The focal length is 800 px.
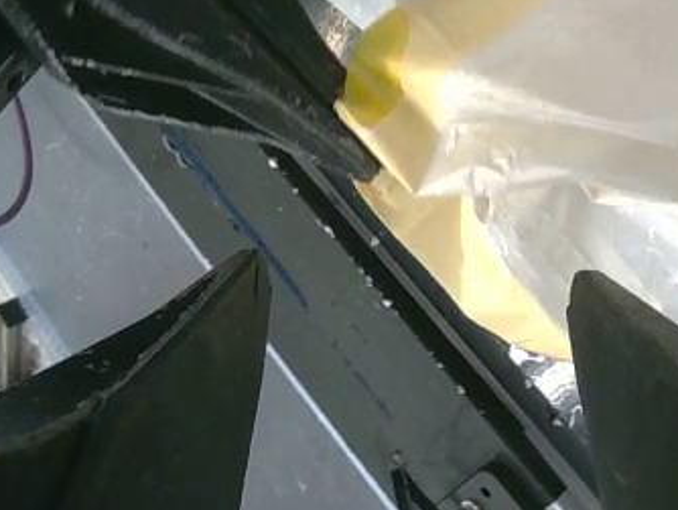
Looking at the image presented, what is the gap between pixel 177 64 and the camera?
185 mm

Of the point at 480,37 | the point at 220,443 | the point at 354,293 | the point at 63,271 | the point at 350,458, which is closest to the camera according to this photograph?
the point at 220,443

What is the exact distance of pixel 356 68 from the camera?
187 mm

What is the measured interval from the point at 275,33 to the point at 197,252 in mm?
378

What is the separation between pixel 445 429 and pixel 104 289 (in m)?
0.379

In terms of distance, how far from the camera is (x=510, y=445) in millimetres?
383

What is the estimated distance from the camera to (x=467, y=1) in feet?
0.557

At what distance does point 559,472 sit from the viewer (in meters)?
0.377

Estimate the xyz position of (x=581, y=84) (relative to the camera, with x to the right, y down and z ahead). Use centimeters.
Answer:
(5.2, -3.6, 16.3)

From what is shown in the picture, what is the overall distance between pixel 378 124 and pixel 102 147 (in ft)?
1.451

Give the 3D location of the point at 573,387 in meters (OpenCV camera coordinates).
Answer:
(0.103, 0.058, 0.346)

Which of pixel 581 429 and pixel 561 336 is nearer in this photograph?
pixel 561 336

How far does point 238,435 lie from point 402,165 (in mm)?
83

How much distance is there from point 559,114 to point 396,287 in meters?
0.248

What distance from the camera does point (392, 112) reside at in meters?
0.187

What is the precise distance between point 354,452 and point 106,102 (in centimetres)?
33.3

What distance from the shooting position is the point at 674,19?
15.7cm

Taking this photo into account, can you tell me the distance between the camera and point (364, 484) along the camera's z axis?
0.499 meters

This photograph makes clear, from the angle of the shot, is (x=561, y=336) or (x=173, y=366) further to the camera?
(x=561, y=336)

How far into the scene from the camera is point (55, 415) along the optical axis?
0.083m

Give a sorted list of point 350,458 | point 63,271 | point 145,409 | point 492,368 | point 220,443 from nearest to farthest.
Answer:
point 145,409, point 220,443, point 492,368, point 350,458, point 63,271

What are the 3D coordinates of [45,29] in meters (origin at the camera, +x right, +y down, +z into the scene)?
(-0.063, -0.049, 0.175)

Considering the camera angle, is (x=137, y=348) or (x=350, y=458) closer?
(x=137, y=348)
